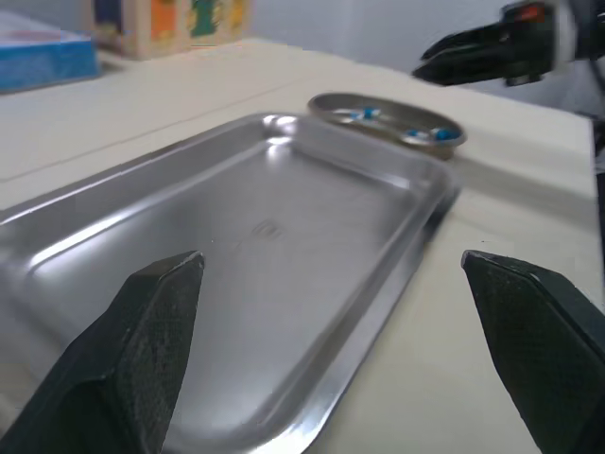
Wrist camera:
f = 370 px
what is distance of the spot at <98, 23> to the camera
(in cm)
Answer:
57 cm
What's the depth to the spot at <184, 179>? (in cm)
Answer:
29 cm
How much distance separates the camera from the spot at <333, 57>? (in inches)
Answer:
28 in
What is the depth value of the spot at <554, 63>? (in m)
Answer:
0.29 m
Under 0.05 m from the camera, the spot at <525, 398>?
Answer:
nope
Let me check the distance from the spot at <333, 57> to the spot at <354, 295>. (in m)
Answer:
0.63 m
